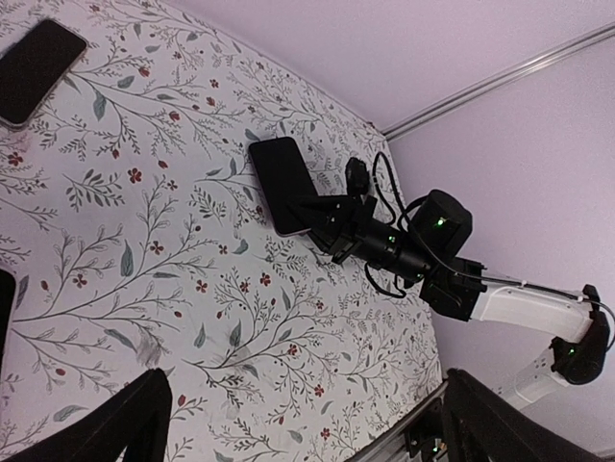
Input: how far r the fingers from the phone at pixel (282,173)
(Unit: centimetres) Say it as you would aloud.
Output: thirty-eight centimetres
